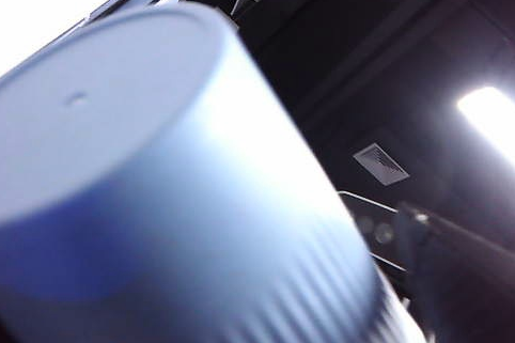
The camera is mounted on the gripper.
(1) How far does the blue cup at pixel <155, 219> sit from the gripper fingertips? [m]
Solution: That's about 0.067 m.
